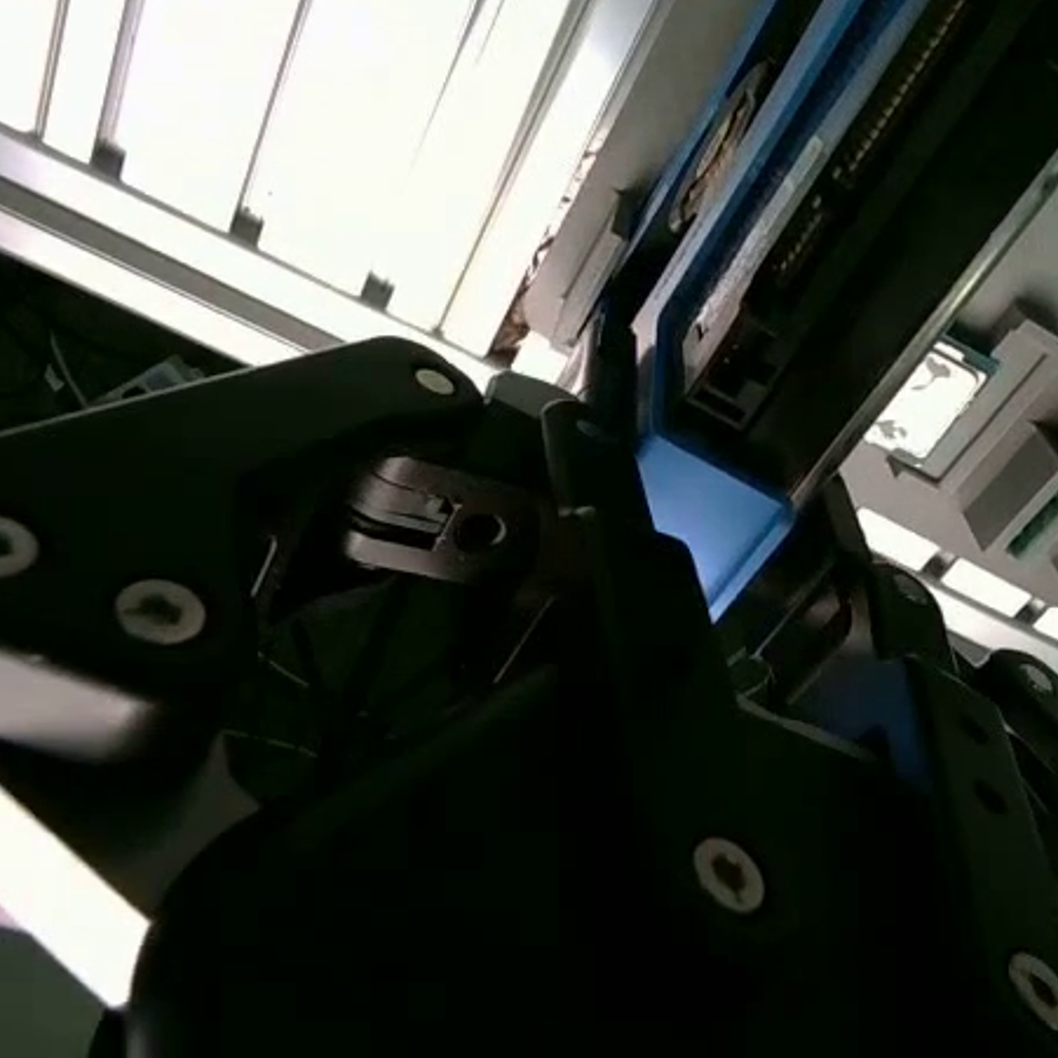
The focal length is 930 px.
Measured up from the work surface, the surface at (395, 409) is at 0.168 meters.
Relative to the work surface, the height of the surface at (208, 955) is 0.228 meters.
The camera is 0.258 meters above the work surface.
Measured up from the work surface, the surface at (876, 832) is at 0.201 meters.
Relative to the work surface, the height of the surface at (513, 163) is 0.000 meters.
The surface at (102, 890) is 0.222 meters above the work surface.
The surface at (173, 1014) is 0.231 meters above the work surface.
